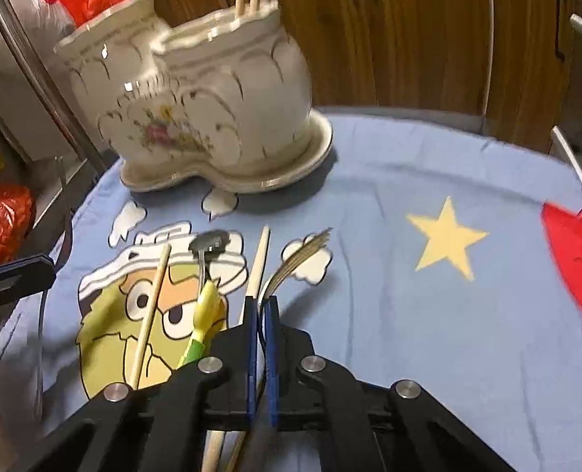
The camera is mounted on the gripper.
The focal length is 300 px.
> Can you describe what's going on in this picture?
A black gripper reaches over a table covered with a blue cloth printed with cartoon shapes. Thin pale sticks and a utensil with a yellow-green handle are near the gripper. Behind them are whitish pots with reddish markings on a pale base, in front of a brown background.
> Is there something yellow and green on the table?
Yes, a utensil handle.
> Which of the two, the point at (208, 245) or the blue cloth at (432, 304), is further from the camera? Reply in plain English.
Between the blue cloth at (432, 304) and the point at (208, 245), the one that lies farther from the camera is the point at (208, 245).
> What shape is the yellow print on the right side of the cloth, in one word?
Star
